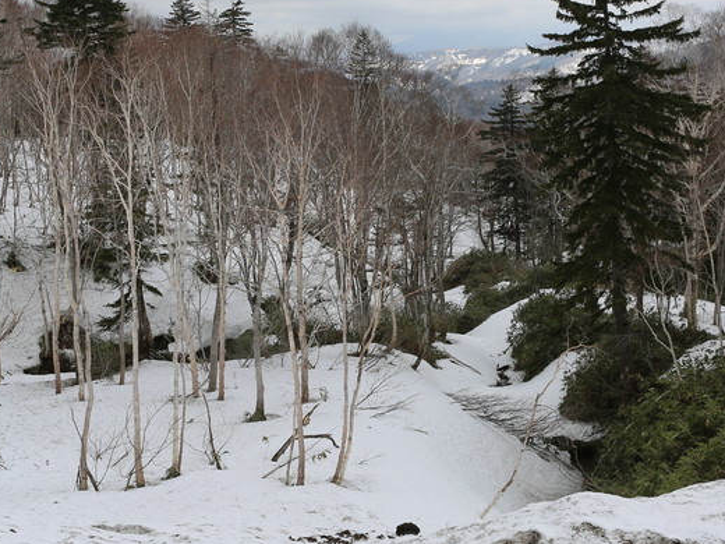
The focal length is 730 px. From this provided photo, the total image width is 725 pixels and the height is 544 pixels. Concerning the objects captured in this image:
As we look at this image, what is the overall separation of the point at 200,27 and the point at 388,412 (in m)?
17.9

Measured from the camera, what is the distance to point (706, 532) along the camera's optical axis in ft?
14.9

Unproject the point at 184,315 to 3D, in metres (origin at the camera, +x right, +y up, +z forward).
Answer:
(-3.45, -0.82, 14.00)

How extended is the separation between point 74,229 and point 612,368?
530 inches

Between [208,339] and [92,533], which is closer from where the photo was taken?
[92,533]

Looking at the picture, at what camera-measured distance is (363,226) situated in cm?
1503

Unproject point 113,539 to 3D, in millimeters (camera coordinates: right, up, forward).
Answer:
(-2309, -2446, 6823)

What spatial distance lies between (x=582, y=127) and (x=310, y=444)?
374 inches

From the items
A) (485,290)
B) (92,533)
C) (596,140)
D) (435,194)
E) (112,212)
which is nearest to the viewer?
(92,533)

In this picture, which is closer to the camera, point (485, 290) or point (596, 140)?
point (596, 140)

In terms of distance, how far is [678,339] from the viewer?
21.3m

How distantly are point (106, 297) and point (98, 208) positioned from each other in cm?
438

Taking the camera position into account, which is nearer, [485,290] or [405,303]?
[405,303]

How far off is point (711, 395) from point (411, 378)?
8246 millimetres

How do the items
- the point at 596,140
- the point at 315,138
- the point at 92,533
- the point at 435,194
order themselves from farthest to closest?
the point at 435,194 > the point at 596,140 > the point at 315,138 > the point at 92,533

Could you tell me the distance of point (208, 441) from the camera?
15.9 metres

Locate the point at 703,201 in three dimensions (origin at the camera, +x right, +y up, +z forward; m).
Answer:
(9.80, 2.10, 21.60)

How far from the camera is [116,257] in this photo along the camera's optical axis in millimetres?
24065

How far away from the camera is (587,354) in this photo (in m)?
20.3

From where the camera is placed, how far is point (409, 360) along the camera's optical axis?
76.6 ft

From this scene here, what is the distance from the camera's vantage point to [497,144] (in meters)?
38.7

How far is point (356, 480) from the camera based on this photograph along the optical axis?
1413cm

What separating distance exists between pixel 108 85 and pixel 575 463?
1634 cm
